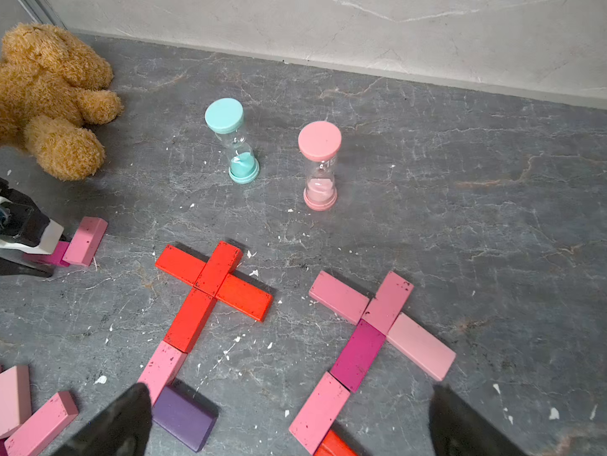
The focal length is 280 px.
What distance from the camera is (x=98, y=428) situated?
6.9 centimetres

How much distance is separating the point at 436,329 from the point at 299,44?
0.477 m

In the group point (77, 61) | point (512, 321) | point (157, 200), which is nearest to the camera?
point (512, 321)

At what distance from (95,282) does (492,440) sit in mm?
414

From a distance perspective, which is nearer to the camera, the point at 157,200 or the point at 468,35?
the point at 157,200

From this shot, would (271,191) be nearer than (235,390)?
No

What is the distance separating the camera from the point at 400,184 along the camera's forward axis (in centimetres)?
37.3

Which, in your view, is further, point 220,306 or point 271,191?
point 271,191

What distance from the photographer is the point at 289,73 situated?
48.6 cm

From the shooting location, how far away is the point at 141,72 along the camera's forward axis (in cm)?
52.4

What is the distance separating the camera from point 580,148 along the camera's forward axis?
37.7cm

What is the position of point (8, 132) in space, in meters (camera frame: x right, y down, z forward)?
(-0.417, -0.126, 0.386)

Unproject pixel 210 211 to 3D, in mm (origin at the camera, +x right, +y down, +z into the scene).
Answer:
(-127, -21, 377)

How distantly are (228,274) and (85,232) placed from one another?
8.26 inches

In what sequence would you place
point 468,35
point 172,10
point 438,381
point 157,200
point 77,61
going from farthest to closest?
point 172,10 > point 77,61 > point 468,35 > point 157,200 > point 438,381

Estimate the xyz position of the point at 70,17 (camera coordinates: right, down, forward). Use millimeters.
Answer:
(-526, -441, 628)

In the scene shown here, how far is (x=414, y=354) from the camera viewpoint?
273 mm

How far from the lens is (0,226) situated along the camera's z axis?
252 millimetres

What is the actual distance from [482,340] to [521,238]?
12.4 cm

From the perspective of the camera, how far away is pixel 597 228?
1.080 ft

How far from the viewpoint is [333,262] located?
0.334 metres

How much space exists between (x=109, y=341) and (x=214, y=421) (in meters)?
0.153

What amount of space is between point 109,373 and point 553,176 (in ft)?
1.858
